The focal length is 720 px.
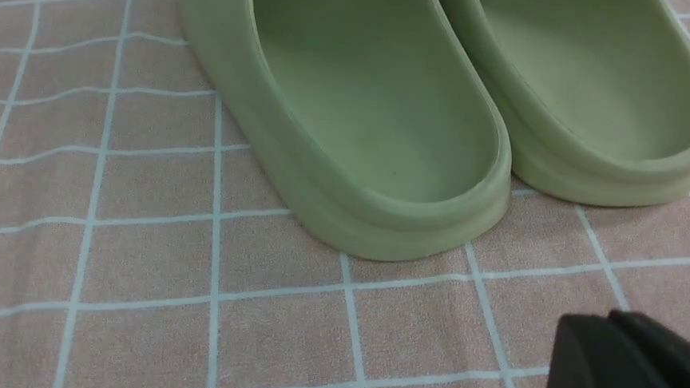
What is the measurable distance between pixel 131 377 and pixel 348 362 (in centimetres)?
7.1

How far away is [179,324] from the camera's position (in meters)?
0.249

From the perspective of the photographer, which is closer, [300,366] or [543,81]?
[300,366]

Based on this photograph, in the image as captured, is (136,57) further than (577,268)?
Yes

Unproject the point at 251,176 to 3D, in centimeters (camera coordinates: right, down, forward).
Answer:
(-3.9, -0.8, 30.0)

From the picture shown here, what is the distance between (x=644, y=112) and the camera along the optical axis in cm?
31.0

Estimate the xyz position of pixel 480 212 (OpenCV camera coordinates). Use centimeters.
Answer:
(4.9, 0.7, 26.4)

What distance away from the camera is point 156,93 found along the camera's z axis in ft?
1.109

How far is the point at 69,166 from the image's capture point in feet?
0.992

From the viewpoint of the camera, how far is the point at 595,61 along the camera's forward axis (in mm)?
331

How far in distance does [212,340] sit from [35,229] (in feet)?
0.295

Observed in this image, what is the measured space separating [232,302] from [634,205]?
160mm

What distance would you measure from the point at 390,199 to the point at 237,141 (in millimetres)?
90

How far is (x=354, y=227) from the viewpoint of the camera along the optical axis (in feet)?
0.859

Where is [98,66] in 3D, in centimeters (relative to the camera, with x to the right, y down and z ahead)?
(-12.1, -6.3, 35.2)

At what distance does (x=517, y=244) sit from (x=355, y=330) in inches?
2.88

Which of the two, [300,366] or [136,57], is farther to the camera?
[136,57]

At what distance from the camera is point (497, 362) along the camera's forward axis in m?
0.240

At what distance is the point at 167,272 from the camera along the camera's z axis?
0.866 feet

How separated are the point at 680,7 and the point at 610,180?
0.165m

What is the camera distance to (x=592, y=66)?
33.0 cm
